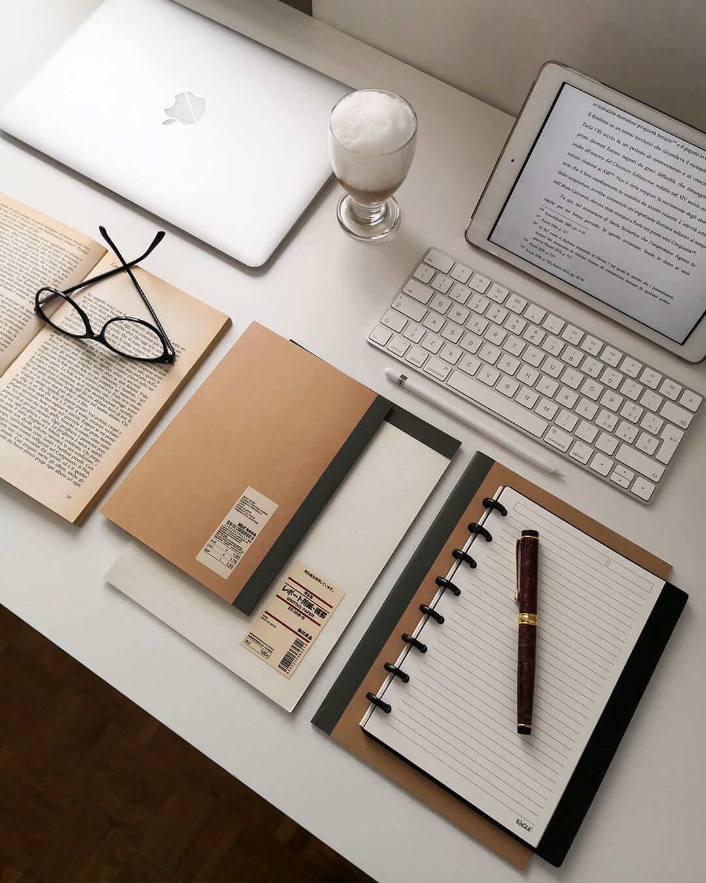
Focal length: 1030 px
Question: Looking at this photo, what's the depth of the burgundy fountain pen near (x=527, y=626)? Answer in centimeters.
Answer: 74.2 cm.

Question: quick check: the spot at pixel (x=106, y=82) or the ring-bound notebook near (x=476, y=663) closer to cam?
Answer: The ring-bound notebook near (x=476, y=663).

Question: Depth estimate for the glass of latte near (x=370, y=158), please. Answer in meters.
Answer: 0.776 m.

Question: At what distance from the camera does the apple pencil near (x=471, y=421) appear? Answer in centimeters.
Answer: 81.1 cm.

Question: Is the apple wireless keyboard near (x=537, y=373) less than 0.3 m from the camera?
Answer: No.

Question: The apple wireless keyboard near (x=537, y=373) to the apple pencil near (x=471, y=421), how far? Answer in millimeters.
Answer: 67 mm.

